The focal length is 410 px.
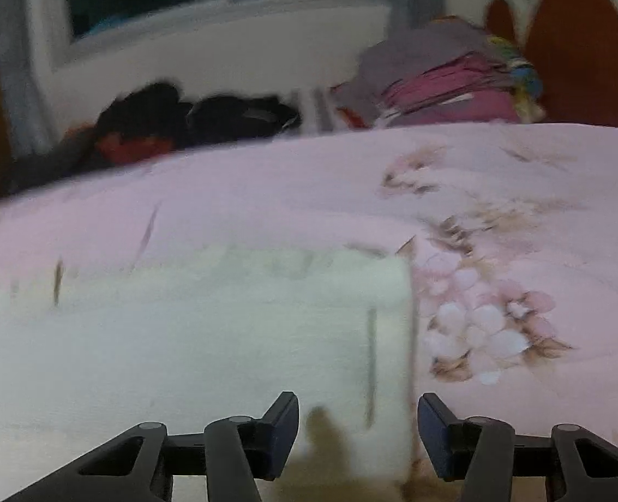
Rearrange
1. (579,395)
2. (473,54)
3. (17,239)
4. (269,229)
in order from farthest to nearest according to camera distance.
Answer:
(473,54) → (17,239) → (269,229) → (579,395)

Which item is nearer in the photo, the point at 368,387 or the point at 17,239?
the point at 368,387

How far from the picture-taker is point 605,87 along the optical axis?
0.876 meters

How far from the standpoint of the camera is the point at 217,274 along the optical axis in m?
0.281

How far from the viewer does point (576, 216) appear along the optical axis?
11.74 inches

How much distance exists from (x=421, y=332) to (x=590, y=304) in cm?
12.0

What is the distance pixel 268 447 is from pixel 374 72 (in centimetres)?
148.0

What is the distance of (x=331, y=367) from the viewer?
207 millimetres

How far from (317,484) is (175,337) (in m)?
0.127

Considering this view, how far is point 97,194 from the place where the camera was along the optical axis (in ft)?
1.411

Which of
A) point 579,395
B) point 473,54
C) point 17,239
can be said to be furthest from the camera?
point 473,54

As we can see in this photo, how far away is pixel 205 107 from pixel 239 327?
1.066 meters

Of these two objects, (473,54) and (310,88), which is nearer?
(473,54)

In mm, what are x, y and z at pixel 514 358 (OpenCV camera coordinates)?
(114, 58, 200)

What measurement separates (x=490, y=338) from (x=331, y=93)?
1.604m

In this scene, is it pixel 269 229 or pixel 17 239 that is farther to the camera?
pixel 17 239

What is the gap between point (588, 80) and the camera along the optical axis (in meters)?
0.941

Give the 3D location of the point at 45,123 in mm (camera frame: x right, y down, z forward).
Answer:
(-1321, -670, 1652)

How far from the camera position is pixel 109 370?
22.1 centimetres

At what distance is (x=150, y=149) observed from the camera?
110.4 centimetres

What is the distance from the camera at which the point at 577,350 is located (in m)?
0.195

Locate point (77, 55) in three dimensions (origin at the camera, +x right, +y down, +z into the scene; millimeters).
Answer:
(-1131, -966, 1572)

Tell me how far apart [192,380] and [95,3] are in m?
2.069
